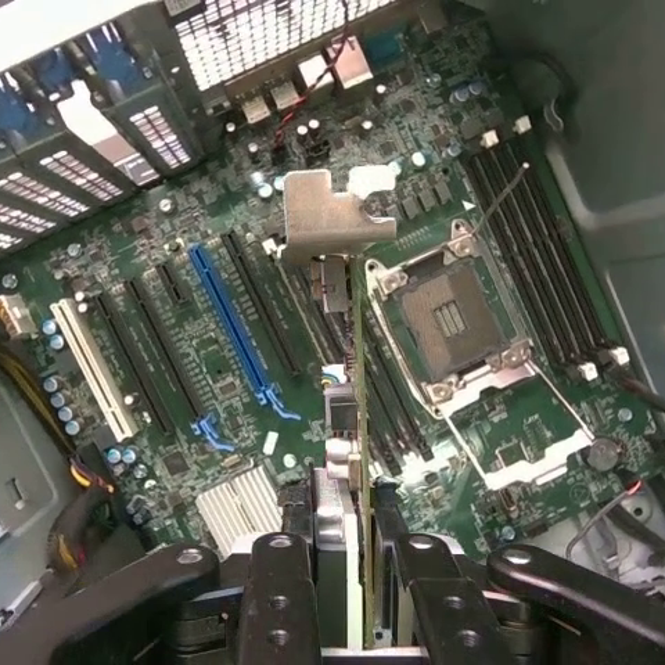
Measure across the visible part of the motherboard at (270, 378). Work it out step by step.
Actual span ≈ 30.3 cm
Opposite edges: (107, 461), (570, 226)
Apparent span = √((570 - 107)² + (461 - 226)²) = 519 px
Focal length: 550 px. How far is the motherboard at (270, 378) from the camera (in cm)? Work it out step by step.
Depth = focal length × actual span / apparent span = 550 × 30.3 / 519 = 32.1 cm
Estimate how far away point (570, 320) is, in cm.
32.2
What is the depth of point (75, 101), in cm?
20.4
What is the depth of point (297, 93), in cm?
29.7
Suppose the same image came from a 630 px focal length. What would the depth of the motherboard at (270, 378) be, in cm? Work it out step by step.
Depth = focal length × actual span / apparent span = 630 × 30.3 / 519 = 36.8 cm
